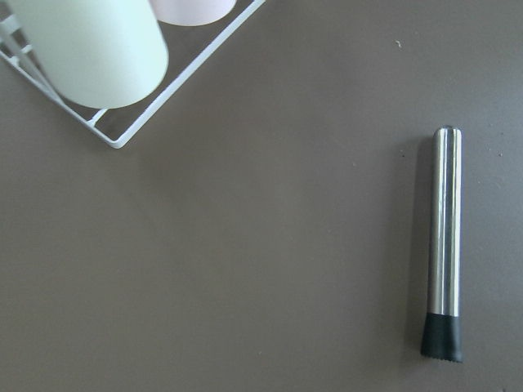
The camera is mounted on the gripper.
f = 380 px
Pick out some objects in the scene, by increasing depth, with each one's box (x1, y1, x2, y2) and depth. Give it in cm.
1. stainless steel muddler: [421, 126, 463, 362]; 30.7 cm
2. white wire rack: [0, 0, 266, 149]; 30.7 cm

